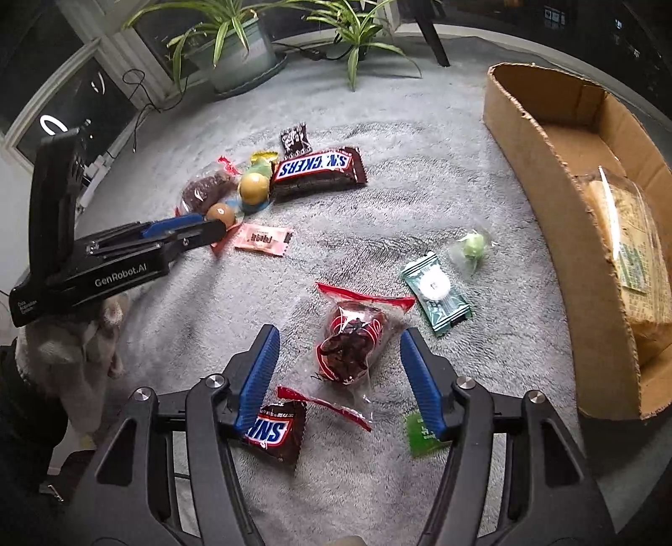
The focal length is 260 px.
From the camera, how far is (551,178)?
0.335 ft

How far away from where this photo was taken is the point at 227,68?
0.295 meters

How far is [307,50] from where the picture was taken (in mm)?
345

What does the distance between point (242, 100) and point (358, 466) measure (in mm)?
458

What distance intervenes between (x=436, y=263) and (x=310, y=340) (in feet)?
0.295

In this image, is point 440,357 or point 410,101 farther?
point 410,101

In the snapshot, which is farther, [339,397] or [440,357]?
[339,397]

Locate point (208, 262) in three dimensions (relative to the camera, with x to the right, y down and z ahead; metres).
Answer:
(-0.110, -0.003, 0.203)

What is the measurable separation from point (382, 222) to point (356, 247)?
0.026 meters

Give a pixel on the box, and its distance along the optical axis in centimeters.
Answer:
[542, 177], 11.3 centimeters

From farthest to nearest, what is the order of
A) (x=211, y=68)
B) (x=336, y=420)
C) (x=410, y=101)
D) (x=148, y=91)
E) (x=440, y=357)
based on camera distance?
1. (x=148, y=91)
2. (x=211, y=68)
3. (x=410, y=101)
4. (x=336, y=420)
5. (x=440, y=357)

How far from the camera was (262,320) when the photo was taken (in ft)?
0.550

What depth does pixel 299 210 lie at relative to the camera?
197mm

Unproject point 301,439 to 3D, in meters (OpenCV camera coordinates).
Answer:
(-0.021, 0.103, 0.129)

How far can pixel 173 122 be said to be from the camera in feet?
1.323

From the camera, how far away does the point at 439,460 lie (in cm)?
10.5

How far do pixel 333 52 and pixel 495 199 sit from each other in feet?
1.229

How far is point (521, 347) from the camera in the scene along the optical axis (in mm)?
116
